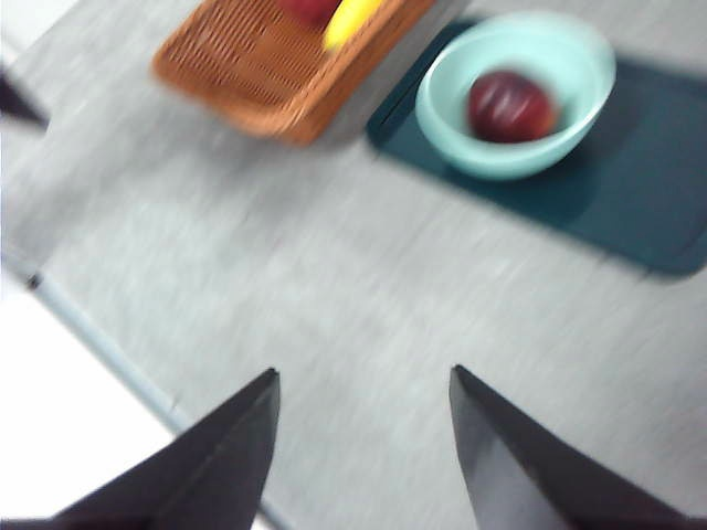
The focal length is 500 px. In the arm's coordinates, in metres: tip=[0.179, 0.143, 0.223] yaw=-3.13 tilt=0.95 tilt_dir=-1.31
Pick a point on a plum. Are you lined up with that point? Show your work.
Plum: at (512, 110)
Going straight down, the gripper lands at: (474, 484)
Error right in the picture ≈ 0.056 m
Error up in the picture ≈ 0.213 m
Picture right, in the arm's axes = (cos(yaw), sin(yaw)) = (cos(-3.13), sin(-3.13)) = (-1.000, -0.012)
Picture up, in the arm's axes = (-sin(yaw), cos(yaw)) = (0.012, -1.000)
Move = error right * picture right + error up * picture up = 0.056 * (-1.000, -0.012) + 0.213 * (0.012, -1.000) = (-0.053, -0.214) m
Goal = tip + move = (0.179, 0.143) + (-0.053, -0.214) = (0.126, -0.071) m
Length of the move = sqrt((-0.053)^2 + (-0.214)^2) = 0.220 m
Lined up (within 0.02 m)? 0.220 >= 0.02, so no
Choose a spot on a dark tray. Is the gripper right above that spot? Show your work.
Dark tray: at (626, 193)
Going straight down, the gripper lands at: (474, 484)
Error right in the picture ≈ 0.120 m
Error up in the picture ≈ 0.172 m
Picture right, in the arm's axes = (cos(yaw), sin(yaw)) = (cos(-3.13), sin(-3.13)) = (-1.000, -0.012)
Picture up, in the arm's axes = (-sin(yaw), cos(yaw)) = (0.012, -1.000)
Move = error right * picture right + error up * picture up = 0.120 * (-1.000, -0.012) + 0.172 * (0.012, -1.000) = (-0.118, -0.173) m
Goal = tip + move = (0.179, 0.143) + (-0.118, -0.173) = (0.061, -0.030) m
Length of the move = sqrt((-0.118)^2 + (-0.173)^2) = 0.209 m
Lined up (within 0.02 m)? 0.209 >= 0.02, so no
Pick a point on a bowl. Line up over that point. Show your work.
Bowl: at (554, 49)
Going straight down, the gripper lands at: (474, 484)
Error right in the picture ≈ 0.092 m
Error up in the picture ≈ 0.271 m
Picture right, in the arm's axes = (cos(yaw), sin(yaw)) = (cos(-3.13), sin(-3.13)) = (-1.000, -0.012)
Picture up, in the arm's axes = (-sin(yaw), cos(yaw)) = (0.012, -1.000)
Move = error right * picture right + error up * picture up = 0.092 * (-1.000, -0.012) + 0.271 * (0.012, -1.000) = (-0.089, -0.272) m
Goal = tip + move = (0.179, 0.143) + (-0.089, -0.272) = (0.090, -0.129) m
Length of the move = sqrt((-0.089)^2 + (-0.272)^2) = 0.286 m
Lined up before moving (within 0.02 m)? 0.286 >= 0.02, so no
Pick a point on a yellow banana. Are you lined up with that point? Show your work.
Yellow banana: at (349, 19)
Going straight down, the gripper lands at: (474, 484)
Error right in the picture ≈ -0.055 m
Error up in the picture ≈ 0.355 m
Picture right, in the arm's axes = (cos(yaw), sin(yaw)) = (cos(-3.13), sin(-3.13)) = (-1.000, -0.012)
Picture up, in the arm's axes = (-sin(yaw), cos(yaw)) = (0.012, -1.000)
Move = error right * picture right + error up * picture up = -0.055 * (-1.000, -0.012) + 0.355 * (0.012, -1.000) = (0.059, -0.354) m
Goal = tip + move = (0.179, 0.143) + (0.059, -0.354) = (0.238, -0.211) m
Length of the move = sqrt(0.059^2 + (-0.354)^2) = 0.359 m
Lined up (within 0.02 m)? 0.359 >= 0.02, so no
